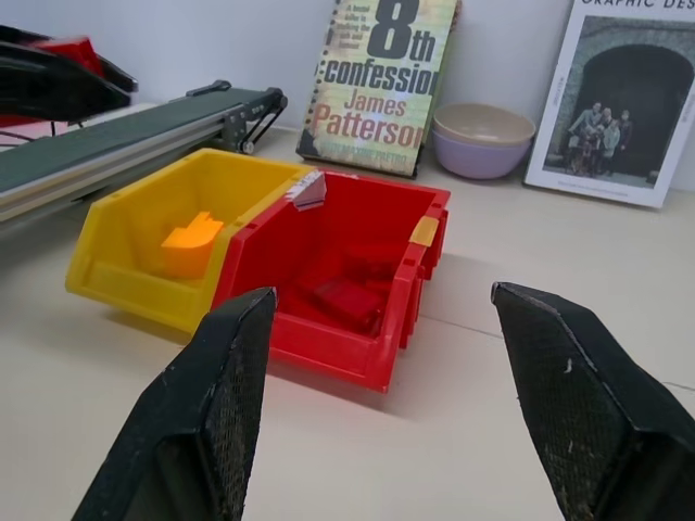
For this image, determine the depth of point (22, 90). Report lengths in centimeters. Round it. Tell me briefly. Point (22, 90) sits 21 cm from the camera.
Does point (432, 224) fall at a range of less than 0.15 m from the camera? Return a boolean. false
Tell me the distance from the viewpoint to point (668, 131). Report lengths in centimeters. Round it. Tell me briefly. The range from the camera to point (668, 131) is 50 cm.
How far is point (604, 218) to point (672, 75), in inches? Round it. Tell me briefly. The distance separating point (604, 218) and point (672, 75) is roughly 7 in.
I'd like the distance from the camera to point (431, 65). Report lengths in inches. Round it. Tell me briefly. In camera coordinates, point (431, 65) has a depth of 22 in.
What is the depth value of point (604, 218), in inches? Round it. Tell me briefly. The camera sees point (604, 218) at a depth of 20 in.
